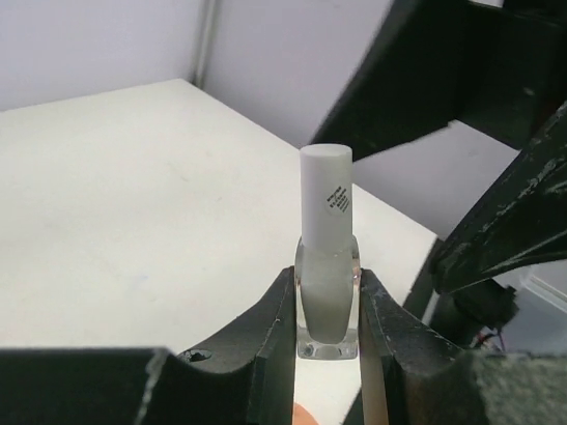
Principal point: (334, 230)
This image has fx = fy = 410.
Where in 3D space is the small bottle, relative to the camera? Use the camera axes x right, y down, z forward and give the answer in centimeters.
-0.2, 1.2, 12.4
